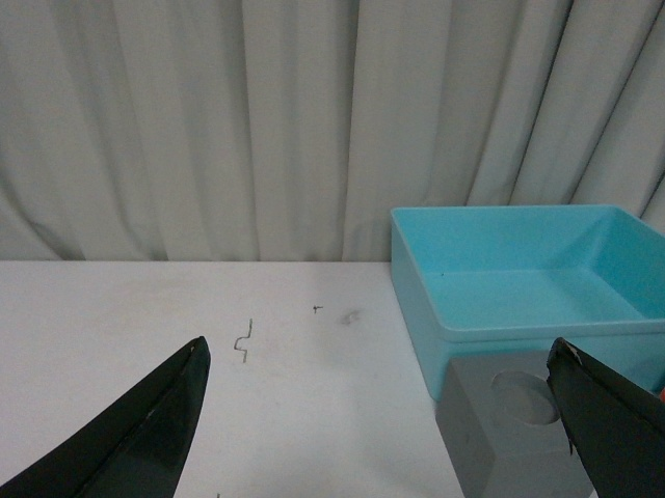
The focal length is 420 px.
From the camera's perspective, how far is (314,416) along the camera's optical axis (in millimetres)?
391

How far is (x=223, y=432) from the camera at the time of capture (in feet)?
1.235

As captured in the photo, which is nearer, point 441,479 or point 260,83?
point 441,479

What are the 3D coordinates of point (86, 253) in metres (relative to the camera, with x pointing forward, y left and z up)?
(0.607, 0.362, 0.002)

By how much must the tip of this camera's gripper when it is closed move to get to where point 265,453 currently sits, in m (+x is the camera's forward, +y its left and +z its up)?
(0.256, 0.067, -0.152)

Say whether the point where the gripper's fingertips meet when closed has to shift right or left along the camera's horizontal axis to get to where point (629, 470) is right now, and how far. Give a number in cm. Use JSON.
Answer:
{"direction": "right", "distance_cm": 4.6}

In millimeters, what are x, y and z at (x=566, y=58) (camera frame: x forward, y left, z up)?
(454, -260, 217)

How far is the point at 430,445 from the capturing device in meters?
0.366

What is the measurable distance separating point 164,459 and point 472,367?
0.974 feet

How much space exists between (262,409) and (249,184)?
28.5cm

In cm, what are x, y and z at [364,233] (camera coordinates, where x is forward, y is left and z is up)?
(58.5, -4.5, 3.0)

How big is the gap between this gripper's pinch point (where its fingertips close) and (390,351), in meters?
0.378

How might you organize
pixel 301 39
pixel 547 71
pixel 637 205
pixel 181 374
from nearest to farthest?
pixel 181 374, pixel 301 39, pixel 547 71, pixel 637 205

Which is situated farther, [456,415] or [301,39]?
[301,39]

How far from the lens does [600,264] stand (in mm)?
589

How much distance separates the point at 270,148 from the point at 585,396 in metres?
0.466

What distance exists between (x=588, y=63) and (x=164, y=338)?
1.871ft

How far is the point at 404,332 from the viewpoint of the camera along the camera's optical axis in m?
0.491

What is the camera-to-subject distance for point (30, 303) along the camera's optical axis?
53.2cm

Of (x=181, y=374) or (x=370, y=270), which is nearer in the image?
(x=181, y=374)

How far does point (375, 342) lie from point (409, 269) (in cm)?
9.7

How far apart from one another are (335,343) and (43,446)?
0.290m

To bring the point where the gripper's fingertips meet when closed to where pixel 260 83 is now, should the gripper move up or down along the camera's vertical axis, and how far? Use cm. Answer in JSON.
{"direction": "up", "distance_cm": 21.2}

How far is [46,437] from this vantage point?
37.1 centimetres

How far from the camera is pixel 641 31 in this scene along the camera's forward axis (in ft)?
1.454

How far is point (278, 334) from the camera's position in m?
0.487

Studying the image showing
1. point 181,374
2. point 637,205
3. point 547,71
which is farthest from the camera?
point 637,205
